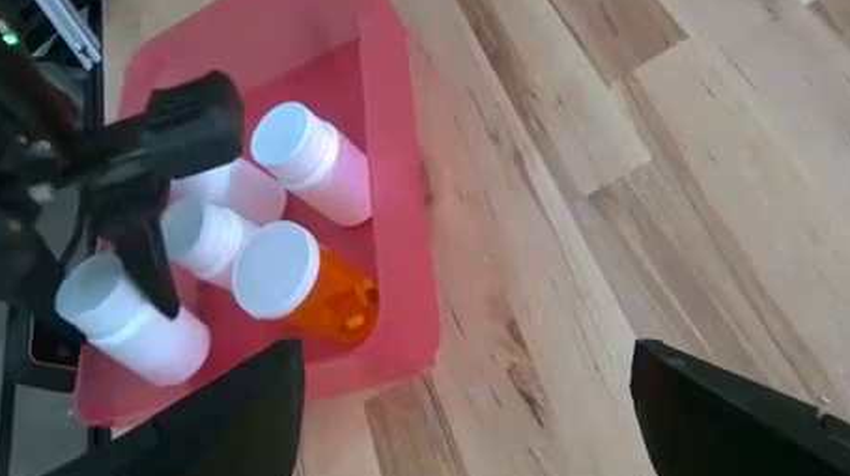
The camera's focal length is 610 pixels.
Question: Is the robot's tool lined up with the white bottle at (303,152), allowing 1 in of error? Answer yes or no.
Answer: no

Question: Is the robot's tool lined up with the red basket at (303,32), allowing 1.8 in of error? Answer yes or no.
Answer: no

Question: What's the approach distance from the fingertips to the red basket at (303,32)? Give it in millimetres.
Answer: 329 mm

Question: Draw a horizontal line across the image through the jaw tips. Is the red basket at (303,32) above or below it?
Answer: above

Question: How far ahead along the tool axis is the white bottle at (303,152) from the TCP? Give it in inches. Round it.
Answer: 8 in

